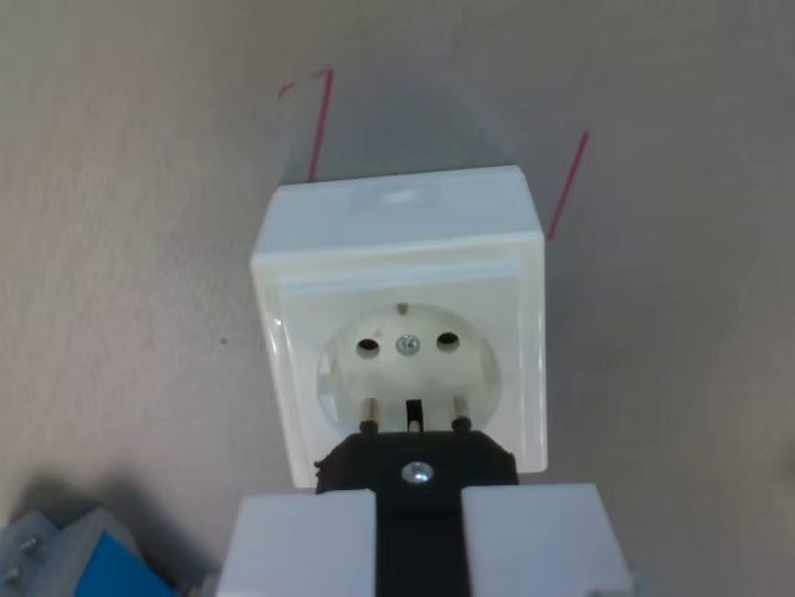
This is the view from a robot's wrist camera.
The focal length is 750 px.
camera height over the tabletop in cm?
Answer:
19.1 cm.
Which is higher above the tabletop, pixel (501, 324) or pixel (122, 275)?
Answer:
Pixel (501, 324).
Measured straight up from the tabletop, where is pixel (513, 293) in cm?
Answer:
5.0 cm.
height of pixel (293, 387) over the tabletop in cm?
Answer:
5.1 cm.
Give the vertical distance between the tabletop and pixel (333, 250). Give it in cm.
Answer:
4.7 cm.
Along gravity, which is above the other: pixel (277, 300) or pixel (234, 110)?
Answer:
Pixel (277, 300).
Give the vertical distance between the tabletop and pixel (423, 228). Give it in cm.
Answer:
4.0 cm.
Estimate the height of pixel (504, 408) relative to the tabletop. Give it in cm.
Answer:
5.1 cm.
